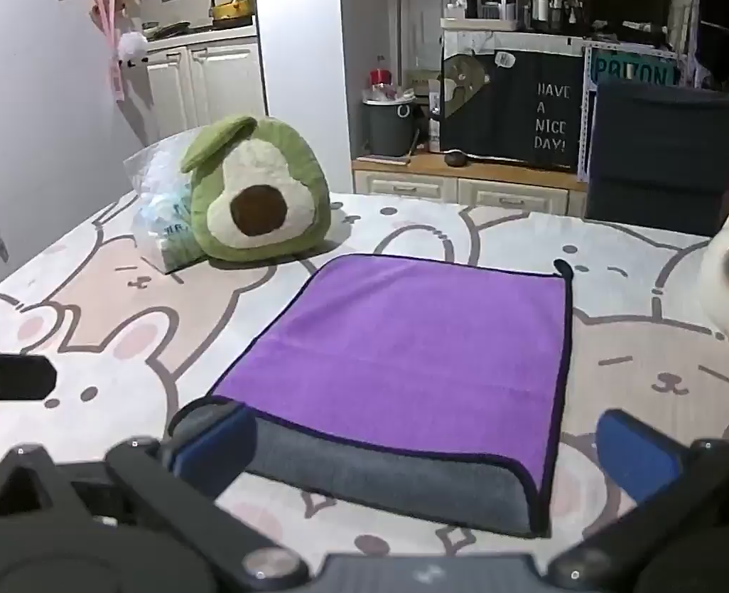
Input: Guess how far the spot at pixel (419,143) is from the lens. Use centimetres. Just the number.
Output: 250.4
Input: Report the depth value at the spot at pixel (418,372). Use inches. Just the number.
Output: 18.5
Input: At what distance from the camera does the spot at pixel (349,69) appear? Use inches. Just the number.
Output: 88.4
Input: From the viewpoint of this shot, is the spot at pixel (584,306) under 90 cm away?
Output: yes
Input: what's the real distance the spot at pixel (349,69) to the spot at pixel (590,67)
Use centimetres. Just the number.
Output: 105.9
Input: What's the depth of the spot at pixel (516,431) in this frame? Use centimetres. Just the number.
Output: 39.9
